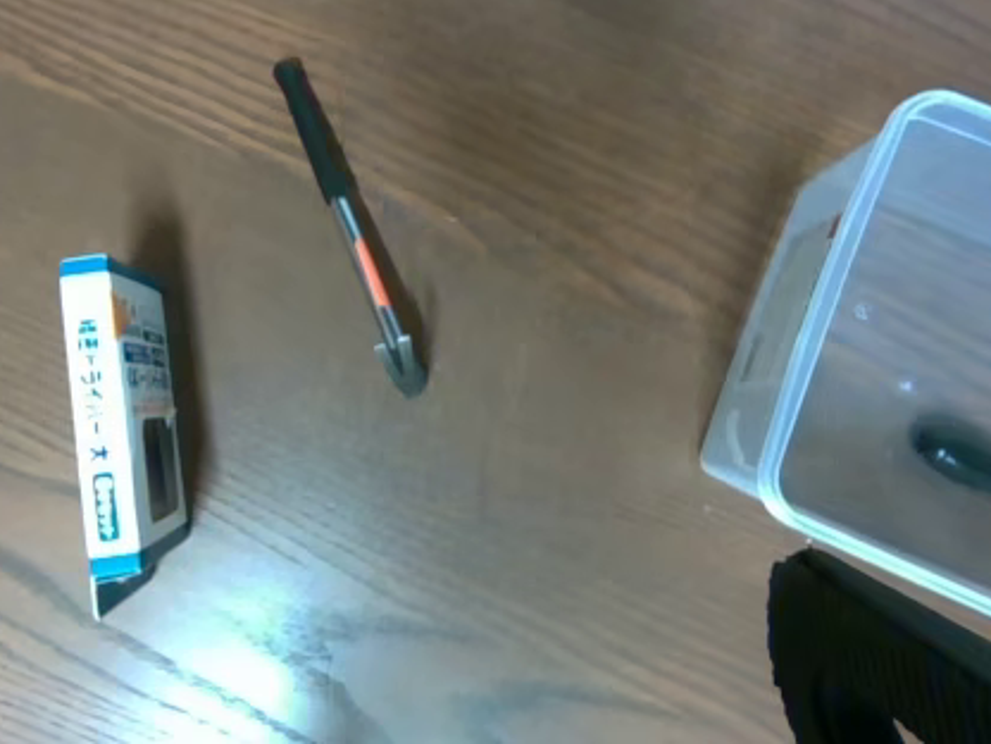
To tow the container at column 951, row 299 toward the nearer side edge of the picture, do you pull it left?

no

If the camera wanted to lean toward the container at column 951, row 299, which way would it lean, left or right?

right

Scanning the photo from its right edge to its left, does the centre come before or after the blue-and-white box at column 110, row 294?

before

